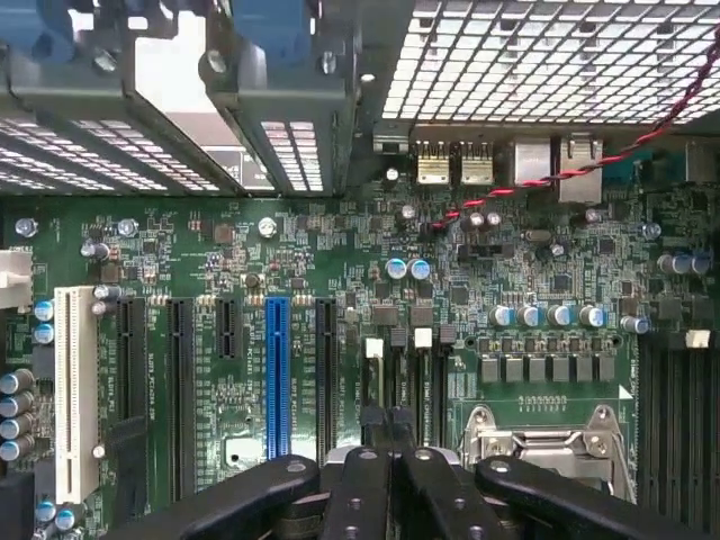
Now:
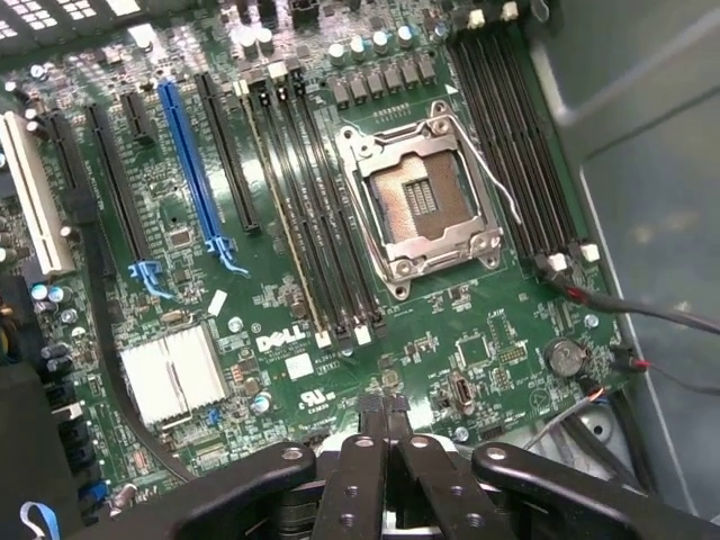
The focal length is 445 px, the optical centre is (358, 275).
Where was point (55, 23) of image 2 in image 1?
[165, 188]
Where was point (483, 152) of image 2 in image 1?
[637, 484]
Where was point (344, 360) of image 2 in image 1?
out of view
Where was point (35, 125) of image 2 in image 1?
[103, 307]
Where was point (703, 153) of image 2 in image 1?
out of view
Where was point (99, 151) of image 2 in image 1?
[170, 356]
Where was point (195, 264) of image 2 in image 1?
hidden
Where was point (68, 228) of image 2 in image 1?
[103, 450]
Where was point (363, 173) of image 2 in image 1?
hidden
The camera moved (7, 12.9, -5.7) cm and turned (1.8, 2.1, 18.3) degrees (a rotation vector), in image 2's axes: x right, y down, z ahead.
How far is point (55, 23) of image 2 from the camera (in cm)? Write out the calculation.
Match in image 1: (165, 188)
Lens distortion: small
With the camera's turn undone = (165, 188) rotated by (-1.8, -2.1, -18.3) degrees = (131, 269)
Parallax in y = 269 - 23 = 246 px
Pixels from centre = 269 - 275 = -6 px
Depth = (focal length × move down - pixels from centre × move ahead) / parallax = (445 × 12.9 - (-6) × (-5.7)) / 246 = (5740.5 - 34.2) / 246 = 5706.3 / 246 = 23.2 cm
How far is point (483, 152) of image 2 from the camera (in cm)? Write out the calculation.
Match in image 1: (637, 484)
Lens distortion: small
With the camera's turn undone = (637, 484) rotated by (-1.8, -2.1, -18.3) degrees = (671, 401)
Parallax in y = 401 - 152 = 249 px
Pixels from centre = 401 - 275 = 126 px
Depth = (focal length × move down - pixels from centre × move ahead) / parallax = (445 × 12.9 - 126 × (-5.7)) / 249 = (5740.5 - (-718.2)) / 249 = 6458.7 / 249 = 25.9 cm
